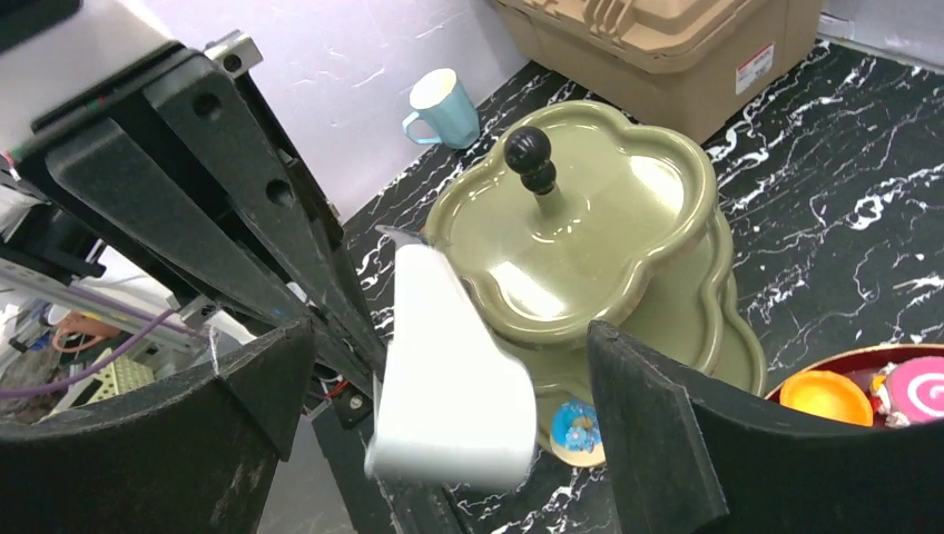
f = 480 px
With respect to the image's vertical axis, is the white-and-blue cup displaced down or up from the olive three-tier stand at (x=607, y=223)?
Up.
Compared to the olive three-tier stand at (x=607, y=223), is the white-and-blue cup more to the left or to the right in this photo?
Left.
Is the white-and-blue cup wider than 200 millimeters across? Reply YES or NO.
NO.
What depth direction, closer to the camera or farther from it, takes the white-and-blue cup to the olive three-tier stand at (x=607, y=223)?
Closer.
